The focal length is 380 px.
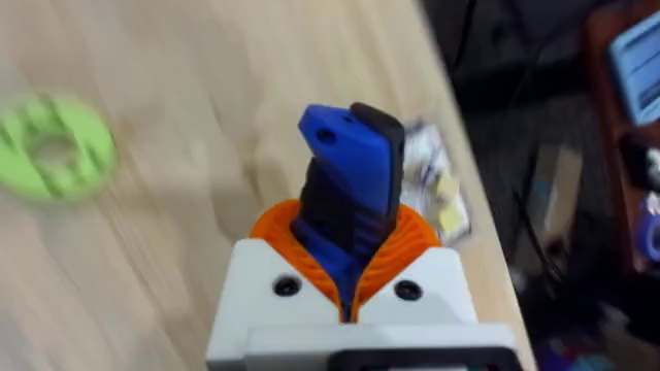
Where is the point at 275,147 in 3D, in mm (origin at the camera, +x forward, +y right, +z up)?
(427, -66, 36)

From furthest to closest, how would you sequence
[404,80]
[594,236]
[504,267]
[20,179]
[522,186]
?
[594,236]
[522,186]
[504,267]
[404,80]
[20,179]

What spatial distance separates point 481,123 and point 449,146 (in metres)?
1.433

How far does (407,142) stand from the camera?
46.6 cm

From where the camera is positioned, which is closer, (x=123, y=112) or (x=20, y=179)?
(x=20, y=179)

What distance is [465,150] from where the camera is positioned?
55.7 cm

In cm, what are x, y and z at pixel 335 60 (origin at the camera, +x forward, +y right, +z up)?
(46.3, 0.1, 14.7)

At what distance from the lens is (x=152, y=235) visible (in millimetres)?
370

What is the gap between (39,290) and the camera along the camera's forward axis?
0.330 meters

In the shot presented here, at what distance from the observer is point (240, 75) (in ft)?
1.343

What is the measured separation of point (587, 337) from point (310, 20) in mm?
2630

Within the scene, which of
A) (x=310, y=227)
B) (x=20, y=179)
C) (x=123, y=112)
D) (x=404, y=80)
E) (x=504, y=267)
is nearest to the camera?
(x=310, y=227)

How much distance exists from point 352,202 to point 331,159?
20 millimetres

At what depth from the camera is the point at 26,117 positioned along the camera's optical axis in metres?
0.309

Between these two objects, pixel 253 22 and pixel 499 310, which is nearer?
pixel 253 22

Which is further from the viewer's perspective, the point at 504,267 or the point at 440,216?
the point at 504,267

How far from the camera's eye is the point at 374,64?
488mm

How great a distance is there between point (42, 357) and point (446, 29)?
1.756 meters

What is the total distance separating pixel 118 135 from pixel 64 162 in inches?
1.93

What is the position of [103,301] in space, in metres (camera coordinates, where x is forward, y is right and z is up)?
(0.353, -0.216, -0.114)

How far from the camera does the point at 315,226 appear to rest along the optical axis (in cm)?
16.5

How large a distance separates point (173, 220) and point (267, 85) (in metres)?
0.176

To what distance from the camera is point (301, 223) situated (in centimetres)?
16.6
